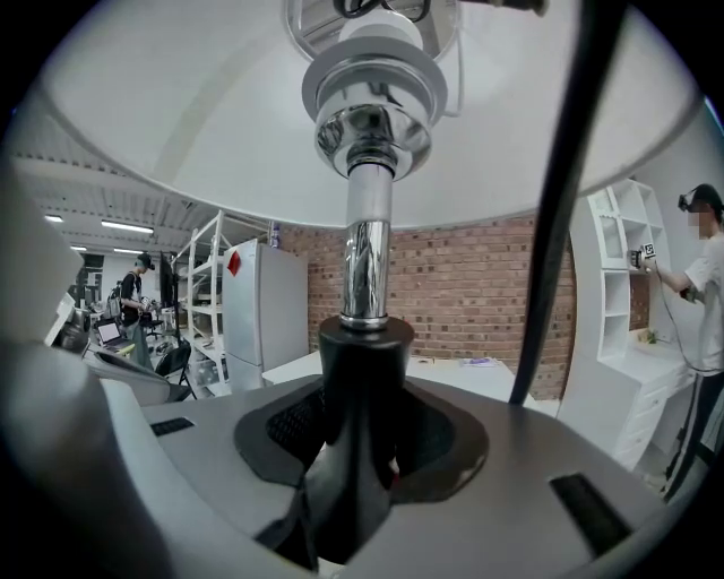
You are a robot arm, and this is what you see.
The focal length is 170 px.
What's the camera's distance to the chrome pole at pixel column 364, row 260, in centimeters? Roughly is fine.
7 centimeters

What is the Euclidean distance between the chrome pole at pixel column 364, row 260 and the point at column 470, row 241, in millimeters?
1245 millimeters

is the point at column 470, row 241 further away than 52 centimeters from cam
Yes

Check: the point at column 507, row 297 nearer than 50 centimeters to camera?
No

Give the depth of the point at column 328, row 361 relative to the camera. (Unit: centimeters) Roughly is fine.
7 centimeters

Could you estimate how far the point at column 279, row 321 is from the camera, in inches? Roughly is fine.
47 inches

